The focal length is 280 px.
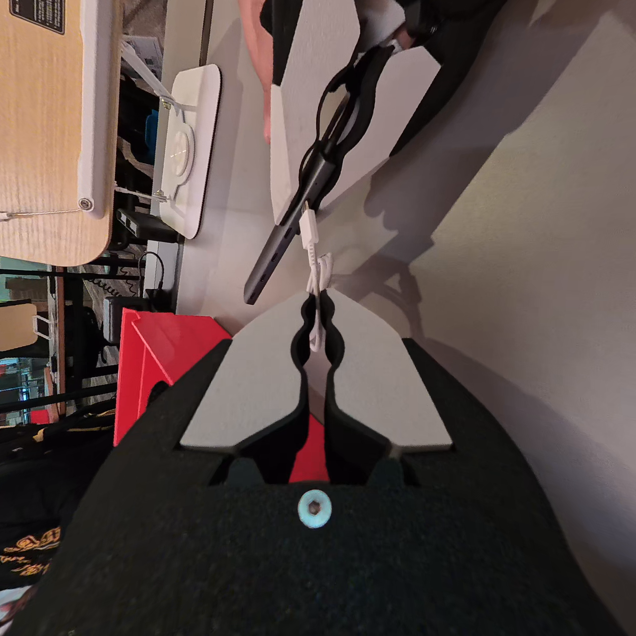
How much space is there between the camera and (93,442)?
1048 mm

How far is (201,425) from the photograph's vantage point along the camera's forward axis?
6.8 cm

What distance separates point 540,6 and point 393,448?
22.5 cm

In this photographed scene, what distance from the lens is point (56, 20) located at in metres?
0.25

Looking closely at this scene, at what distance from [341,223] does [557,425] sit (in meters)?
0.19

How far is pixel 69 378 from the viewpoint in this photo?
7.248ft

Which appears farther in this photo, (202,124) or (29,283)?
(29,283)

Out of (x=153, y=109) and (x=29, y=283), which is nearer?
(x=153, y=109)

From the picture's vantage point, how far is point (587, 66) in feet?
0.42

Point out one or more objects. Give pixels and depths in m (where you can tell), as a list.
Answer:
- wooden board [35, 127]: 0.275 m
- red bin [167, 342]: 0.284 m
- thin white cable [320, 270]
- slim dark grey hub [275, 252]: 0.173 m

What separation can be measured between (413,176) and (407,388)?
167 mm

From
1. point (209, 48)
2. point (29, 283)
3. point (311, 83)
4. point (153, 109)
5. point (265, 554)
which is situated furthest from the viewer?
point (29, 283)

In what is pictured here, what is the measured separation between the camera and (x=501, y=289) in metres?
0.16

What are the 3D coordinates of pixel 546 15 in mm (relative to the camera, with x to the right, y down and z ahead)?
(115, -153, 137)

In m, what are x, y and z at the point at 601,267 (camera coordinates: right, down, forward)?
(0.134, -0.024, 0.130)

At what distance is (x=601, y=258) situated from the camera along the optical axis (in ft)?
0.42

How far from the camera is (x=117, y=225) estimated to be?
1557 mm

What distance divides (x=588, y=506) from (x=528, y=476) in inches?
5.27
